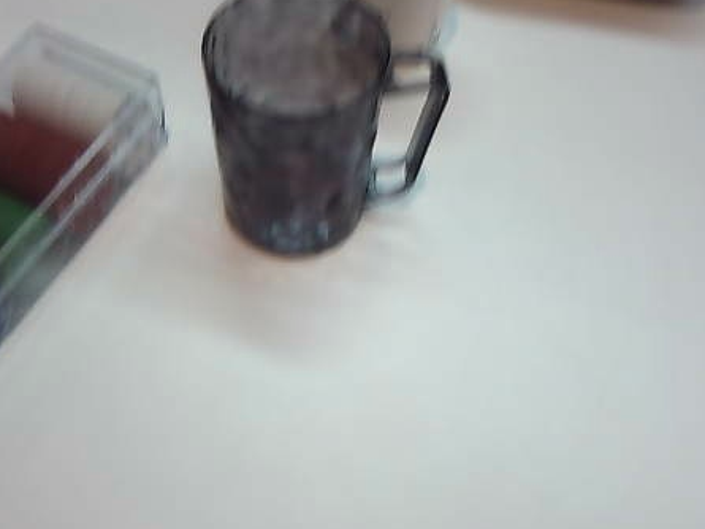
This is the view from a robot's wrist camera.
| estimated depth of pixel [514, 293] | 35.9 cm |
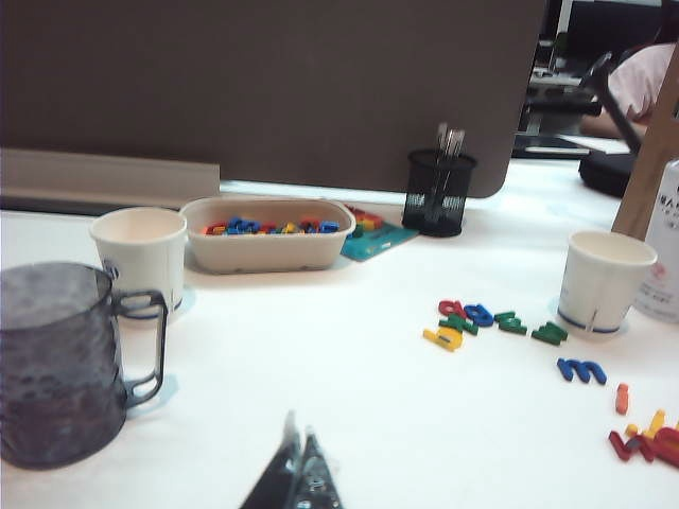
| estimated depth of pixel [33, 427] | 26.1 cm |
